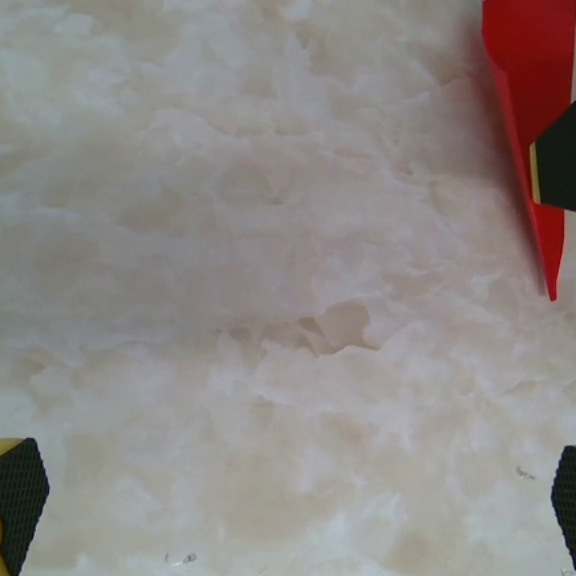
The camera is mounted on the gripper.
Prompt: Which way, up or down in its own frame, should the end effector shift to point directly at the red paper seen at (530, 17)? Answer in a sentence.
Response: The gripper should go up.

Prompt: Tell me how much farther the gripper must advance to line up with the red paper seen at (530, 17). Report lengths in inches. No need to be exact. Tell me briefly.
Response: About 12 inches along the axis.

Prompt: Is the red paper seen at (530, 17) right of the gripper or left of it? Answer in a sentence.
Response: That's right.

